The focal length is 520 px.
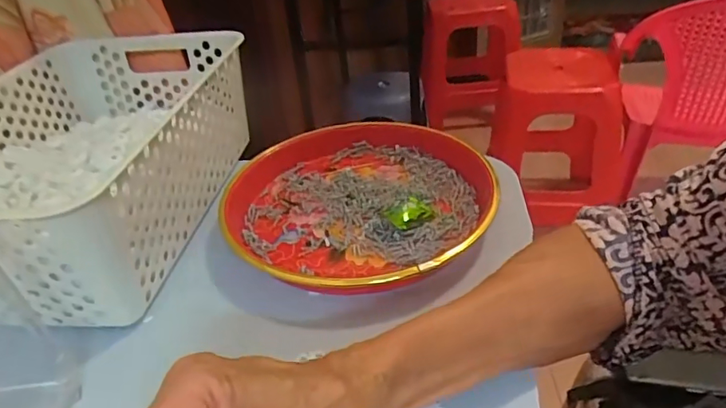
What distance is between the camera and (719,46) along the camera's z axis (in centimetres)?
113.0

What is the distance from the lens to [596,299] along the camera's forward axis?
291 millimetres

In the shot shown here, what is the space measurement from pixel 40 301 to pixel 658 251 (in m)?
0.386

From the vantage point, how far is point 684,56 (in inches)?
45.37

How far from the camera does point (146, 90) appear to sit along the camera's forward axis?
0.575 metres

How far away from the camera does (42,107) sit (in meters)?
0.520

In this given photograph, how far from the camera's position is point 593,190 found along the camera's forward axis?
148.1 centimetres

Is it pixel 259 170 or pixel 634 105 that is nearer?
pixel 259 170

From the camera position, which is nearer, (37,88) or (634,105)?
(37,88)

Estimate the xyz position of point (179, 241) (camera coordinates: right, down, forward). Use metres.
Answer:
(-0.144, 0.030, 0.411)

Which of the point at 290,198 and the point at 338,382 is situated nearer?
the point at 338,382

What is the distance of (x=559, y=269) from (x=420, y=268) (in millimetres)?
88

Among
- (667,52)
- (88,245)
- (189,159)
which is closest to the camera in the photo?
(88,245)

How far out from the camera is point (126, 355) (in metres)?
0.343

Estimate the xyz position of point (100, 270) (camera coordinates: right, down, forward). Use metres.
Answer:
(-0.164, 0.041, 0.326)

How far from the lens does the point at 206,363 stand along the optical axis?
0.214 meters

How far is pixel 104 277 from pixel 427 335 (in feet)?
0.686

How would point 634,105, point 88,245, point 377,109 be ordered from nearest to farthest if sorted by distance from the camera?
point 88,245 < point 634,105 < point 377,109

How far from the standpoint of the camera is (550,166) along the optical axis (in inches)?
74.21

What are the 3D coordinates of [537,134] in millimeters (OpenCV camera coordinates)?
(582, -233, 1746)

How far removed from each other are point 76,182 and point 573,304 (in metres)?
0.319

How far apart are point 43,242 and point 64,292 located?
1.80 inches

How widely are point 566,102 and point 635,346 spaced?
1166 millimetres
